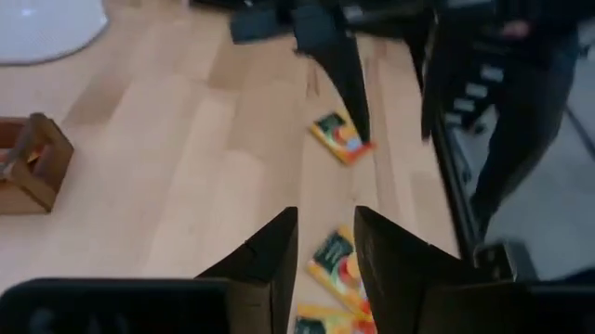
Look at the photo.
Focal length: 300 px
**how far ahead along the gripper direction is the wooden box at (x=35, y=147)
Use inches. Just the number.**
6.4

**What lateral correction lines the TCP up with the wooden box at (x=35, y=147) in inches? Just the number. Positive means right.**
-9.9

